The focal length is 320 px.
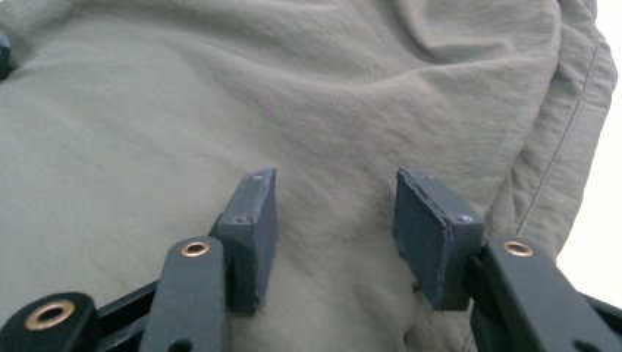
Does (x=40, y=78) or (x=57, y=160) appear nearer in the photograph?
(x=57, y=160)

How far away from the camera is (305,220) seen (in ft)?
0.36

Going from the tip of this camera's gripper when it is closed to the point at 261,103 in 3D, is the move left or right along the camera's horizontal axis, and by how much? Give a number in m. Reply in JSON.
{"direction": "left", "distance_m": 0.029}

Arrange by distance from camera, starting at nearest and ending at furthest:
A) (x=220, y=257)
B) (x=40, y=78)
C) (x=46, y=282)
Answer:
(x=220, y=257) < (x=46, y=282) < (x=40, y=78)

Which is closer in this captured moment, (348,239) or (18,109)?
(348,239)

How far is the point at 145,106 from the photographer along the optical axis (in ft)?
0.45

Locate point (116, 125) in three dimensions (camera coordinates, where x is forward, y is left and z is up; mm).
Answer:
(132, 81, 21)

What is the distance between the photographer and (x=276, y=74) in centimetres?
14.4

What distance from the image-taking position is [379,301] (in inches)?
3.79

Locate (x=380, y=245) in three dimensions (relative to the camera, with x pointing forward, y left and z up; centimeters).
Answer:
(10.8, -2.4, -2.4)

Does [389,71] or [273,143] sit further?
[389,71]

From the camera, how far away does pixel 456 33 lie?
0.17 m

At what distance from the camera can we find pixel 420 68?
0.16 meters

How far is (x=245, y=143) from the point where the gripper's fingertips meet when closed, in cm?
4.2

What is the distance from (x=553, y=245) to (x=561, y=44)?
124 millimetres

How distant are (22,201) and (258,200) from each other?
87 mm

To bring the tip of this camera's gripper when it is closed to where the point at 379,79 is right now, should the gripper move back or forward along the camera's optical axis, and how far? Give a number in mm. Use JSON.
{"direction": "forward", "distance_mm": 37}

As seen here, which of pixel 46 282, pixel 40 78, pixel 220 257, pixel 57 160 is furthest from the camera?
pixel 40 78

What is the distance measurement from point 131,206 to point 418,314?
0.10 metres

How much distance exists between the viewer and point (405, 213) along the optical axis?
0.307 ft

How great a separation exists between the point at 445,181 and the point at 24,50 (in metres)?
0.20

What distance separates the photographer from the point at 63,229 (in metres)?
0.10

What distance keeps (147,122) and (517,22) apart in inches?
7.57

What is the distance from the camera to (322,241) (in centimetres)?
10.7

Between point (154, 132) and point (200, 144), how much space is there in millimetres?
21

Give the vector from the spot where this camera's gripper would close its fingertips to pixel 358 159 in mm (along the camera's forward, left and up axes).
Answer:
(9, -10, 13)

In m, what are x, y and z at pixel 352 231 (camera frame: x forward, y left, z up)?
(0.110, -0.015, -0.019)
